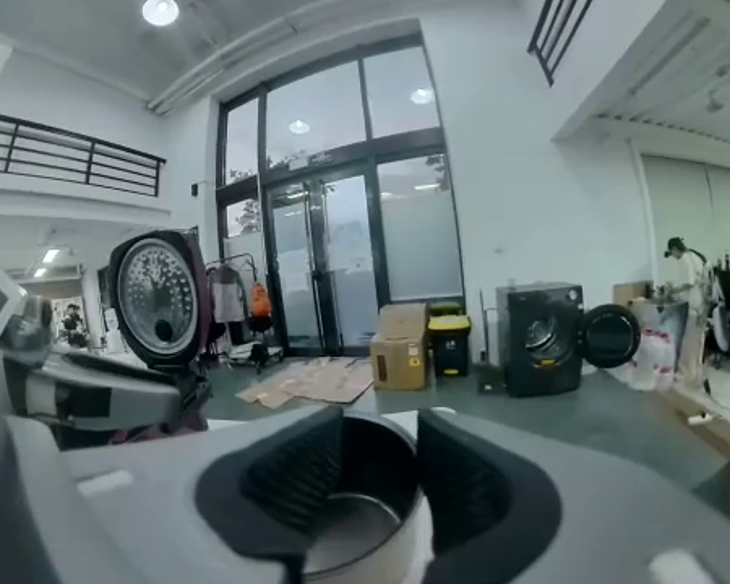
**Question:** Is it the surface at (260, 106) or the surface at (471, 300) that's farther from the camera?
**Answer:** the surface at (260, 106)

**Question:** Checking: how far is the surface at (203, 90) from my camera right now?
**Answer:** 10.1 feet

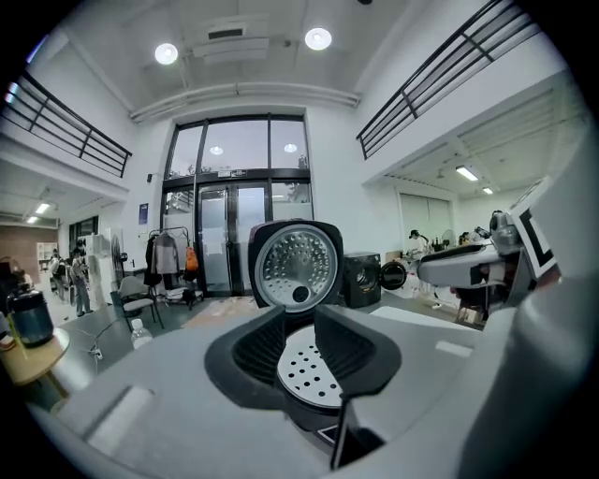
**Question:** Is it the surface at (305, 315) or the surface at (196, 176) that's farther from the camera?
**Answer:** the surface at (196, 176)

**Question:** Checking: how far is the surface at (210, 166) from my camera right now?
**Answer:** 8.8 feet

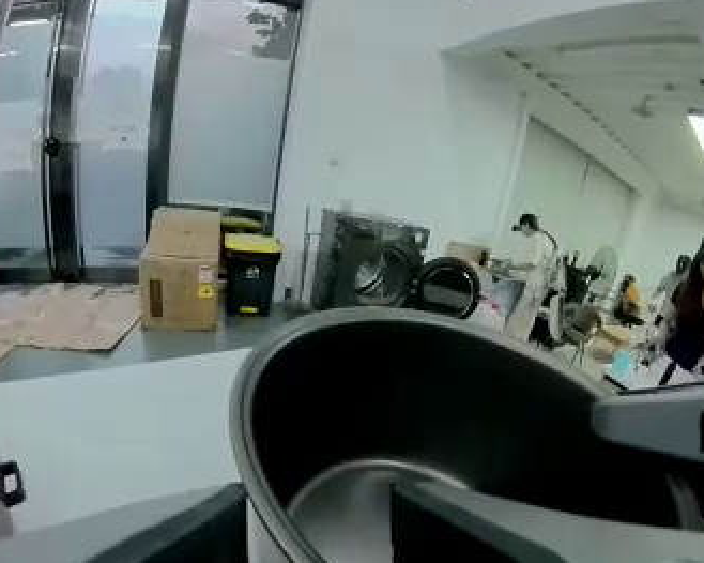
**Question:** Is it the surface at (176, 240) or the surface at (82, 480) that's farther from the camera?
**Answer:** the surface at (176, 240)

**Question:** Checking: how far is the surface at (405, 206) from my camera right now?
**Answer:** 9.4 feet

